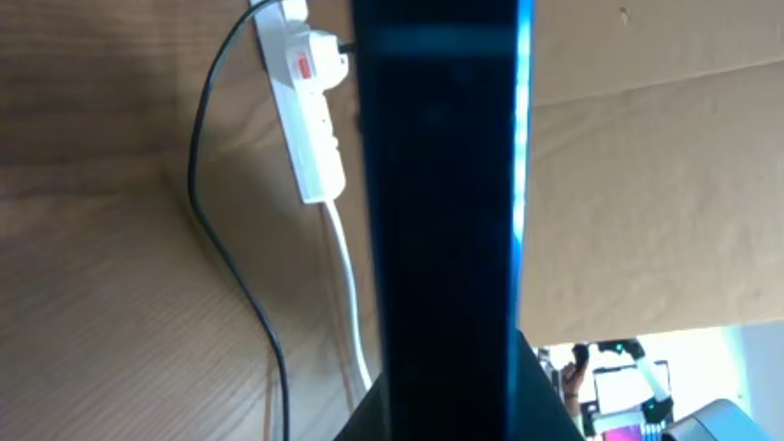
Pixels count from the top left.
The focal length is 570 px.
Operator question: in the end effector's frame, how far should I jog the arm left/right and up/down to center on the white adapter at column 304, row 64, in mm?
left 142; down 71
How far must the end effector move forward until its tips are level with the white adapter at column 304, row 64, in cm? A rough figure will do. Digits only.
40
